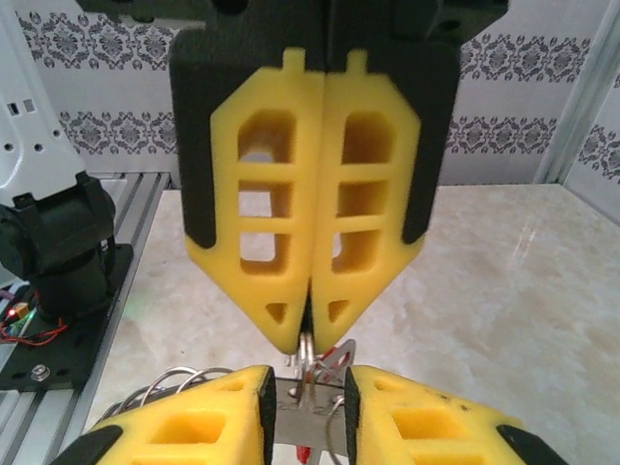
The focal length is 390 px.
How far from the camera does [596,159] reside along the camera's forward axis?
0.691 meters

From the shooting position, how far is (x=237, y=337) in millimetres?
387

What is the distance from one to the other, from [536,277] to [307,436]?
47.9 cm

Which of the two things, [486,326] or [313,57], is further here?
[486,326]

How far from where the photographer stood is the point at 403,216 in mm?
83

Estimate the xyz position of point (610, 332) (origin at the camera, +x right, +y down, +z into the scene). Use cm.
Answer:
(32.5, 10.9, 41.9)

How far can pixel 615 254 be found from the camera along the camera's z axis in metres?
0.544

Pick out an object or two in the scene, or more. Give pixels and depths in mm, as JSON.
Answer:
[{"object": "key", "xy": [307, 383], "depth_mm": 100}]

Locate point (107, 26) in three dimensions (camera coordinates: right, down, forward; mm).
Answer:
(-280, -285, 540)

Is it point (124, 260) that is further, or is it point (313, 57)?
point (124, 260)

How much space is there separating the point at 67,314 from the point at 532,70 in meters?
0.763

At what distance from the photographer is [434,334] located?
0.404 meters

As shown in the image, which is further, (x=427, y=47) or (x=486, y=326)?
(x=486, y=326)

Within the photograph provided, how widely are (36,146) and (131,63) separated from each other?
0.333 m

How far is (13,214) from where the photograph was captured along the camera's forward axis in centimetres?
29.7

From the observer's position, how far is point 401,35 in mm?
68

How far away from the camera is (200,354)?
0.368 m

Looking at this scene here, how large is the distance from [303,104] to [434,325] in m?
0.390
